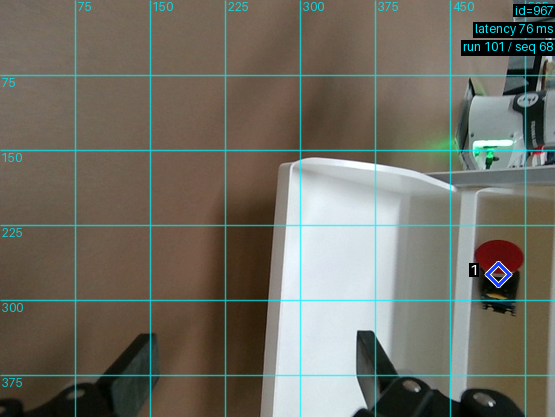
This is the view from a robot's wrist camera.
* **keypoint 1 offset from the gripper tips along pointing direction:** 13 centimeters
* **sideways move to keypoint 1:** Right: 20 centimeters
